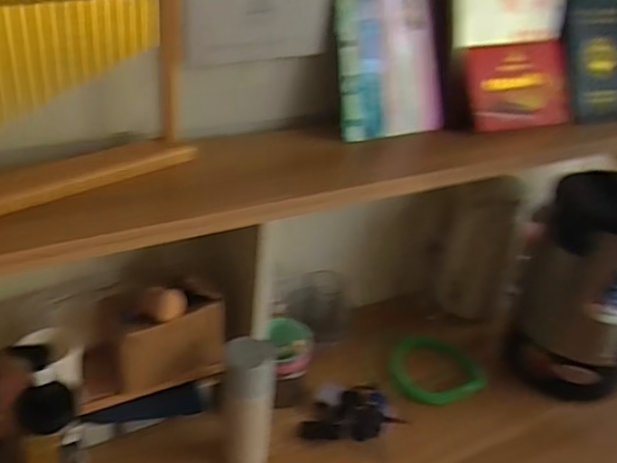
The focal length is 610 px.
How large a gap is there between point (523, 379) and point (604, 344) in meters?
0.15

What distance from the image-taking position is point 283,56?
32.79 inches

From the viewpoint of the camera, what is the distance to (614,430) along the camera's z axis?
89.8 centimetres

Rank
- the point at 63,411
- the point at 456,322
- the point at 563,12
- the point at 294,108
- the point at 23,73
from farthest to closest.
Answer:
the point at 456,322 > the point at 563,12 > the point at 294,108 > the point at 63,411 > the point at 23,73

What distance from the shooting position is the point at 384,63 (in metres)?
0.88

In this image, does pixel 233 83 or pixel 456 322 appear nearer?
pixel 233 83

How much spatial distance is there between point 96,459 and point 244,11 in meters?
0.63

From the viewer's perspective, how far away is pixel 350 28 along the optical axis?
0.83 meters

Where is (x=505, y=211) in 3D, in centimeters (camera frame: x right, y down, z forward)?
(32.6, -3.4, 102.1)

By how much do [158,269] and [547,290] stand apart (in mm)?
601

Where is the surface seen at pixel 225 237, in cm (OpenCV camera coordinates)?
(-12.3, 0.9, 89.5)

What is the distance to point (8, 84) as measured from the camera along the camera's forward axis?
58.8 cm

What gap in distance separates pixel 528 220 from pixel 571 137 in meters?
0.15

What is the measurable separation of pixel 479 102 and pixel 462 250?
0.28 meters

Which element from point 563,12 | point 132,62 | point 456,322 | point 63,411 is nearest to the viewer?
point 63,411

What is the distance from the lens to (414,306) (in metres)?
1.13

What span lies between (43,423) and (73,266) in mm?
191

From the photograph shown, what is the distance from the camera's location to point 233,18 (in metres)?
0.79

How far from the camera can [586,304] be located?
91.8 cm

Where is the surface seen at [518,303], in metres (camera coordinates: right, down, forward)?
(0.348, 0.119, 1.026)

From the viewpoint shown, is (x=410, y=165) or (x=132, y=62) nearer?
(x=132, y=62)

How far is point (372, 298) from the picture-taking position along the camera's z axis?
1116 mm

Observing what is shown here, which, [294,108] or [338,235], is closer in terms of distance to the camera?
[294,108]
